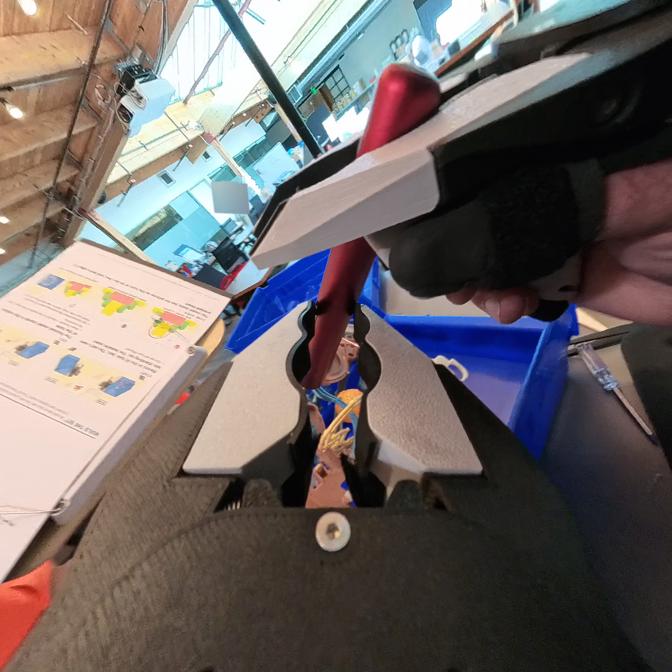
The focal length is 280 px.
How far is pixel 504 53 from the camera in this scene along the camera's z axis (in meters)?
0.098

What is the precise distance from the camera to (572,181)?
0.240 feet

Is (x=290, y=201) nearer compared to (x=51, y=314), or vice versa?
(x=290, y=201)

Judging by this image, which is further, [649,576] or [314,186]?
[649,576]

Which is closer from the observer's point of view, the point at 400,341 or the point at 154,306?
the point at 400,341

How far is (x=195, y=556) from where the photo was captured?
4.6 cm

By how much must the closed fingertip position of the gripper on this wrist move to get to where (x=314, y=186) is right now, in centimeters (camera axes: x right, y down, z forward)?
(-0.7, -3.1, -6.4)

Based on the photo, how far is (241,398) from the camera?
80 mm

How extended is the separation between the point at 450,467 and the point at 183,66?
6236 mm

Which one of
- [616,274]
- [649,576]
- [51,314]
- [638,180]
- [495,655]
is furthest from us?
[51,314]

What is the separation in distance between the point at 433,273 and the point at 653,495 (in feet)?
0.721

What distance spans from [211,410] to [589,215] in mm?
115

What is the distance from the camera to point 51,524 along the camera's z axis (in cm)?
27.0

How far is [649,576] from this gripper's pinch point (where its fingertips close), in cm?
22.8

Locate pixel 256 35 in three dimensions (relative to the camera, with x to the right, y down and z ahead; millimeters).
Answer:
(-1246, -4725, 4433)

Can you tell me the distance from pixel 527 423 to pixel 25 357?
0.539 metres

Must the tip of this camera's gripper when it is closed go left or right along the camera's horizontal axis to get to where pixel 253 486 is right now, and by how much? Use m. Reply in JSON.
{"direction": "left", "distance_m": 0.017}

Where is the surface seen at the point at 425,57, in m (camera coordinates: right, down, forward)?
(0.851, -2.655, 2.692)

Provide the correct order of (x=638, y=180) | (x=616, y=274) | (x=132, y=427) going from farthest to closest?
(x=132, y=427) → (x=616, y=274) → (x=638, y=180)

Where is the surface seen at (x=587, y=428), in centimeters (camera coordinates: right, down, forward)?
(19.1, 7.0, 21.5)

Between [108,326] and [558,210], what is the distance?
0.484 meters

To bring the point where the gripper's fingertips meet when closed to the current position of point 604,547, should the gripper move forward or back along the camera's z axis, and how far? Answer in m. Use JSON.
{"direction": "forward", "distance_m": 0.020}

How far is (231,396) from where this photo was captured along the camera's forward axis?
8.1cm

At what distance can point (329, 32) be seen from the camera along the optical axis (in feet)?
16.044

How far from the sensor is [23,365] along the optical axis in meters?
0.342

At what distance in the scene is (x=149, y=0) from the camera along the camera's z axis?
3.022 m

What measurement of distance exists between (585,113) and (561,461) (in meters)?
0.236
